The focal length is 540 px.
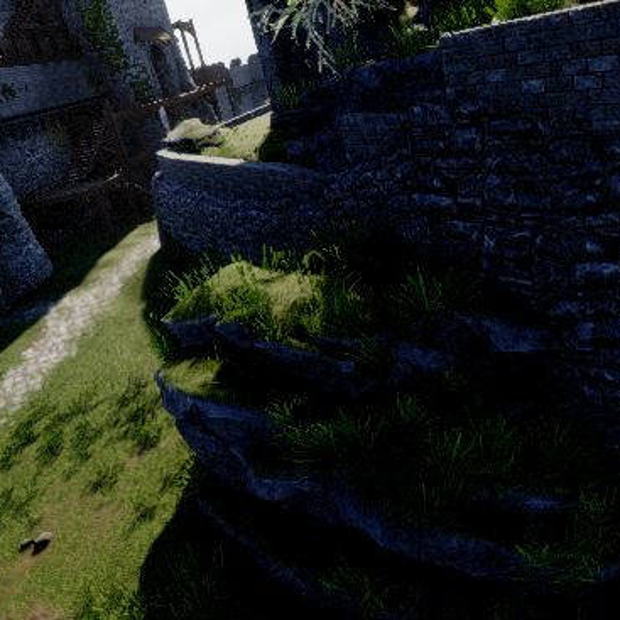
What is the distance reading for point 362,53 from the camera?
1091cm

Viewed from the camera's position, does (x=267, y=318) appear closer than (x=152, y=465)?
Yes

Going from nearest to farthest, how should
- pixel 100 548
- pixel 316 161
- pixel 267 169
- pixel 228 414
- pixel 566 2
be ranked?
pixel 566 2, pixel 228 414, pixel 100 548, pixel 316 161, pixel 267 169

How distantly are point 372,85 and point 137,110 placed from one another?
30.6m

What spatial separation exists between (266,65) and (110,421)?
46.1 feet

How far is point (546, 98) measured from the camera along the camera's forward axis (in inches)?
263

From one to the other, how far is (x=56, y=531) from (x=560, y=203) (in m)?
11.0

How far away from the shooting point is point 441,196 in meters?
8.63

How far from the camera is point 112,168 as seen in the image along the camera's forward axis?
114 feet

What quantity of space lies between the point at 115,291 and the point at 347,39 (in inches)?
635

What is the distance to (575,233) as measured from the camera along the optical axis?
7.06 m

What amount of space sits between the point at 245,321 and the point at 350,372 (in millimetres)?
2098

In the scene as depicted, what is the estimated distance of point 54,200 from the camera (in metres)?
27.7

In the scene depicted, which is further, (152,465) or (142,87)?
(142,87)

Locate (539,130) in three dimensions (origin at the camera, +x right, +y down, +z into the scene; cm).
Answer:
(304, -238, 692)

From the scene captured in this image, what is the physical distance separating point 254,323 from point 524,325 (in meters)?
4.18

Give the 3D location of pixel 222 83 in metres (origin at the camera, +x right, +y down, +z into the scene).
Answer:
(-8.06, -20.76, 47.18)

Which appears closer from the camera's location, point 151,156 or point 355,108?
point 355,108

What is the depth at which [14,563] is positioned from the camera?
1087 centimetres

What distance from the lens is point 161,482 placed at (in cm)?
1186

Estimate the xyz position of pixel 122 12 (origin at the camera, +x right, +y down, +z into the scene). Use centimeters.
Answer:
(-1402, -2220, 3779)

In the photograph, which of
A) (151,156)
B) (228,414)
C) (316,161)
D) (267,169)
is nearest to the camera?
(228,414)

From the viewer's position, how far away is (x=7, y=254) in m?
24.6
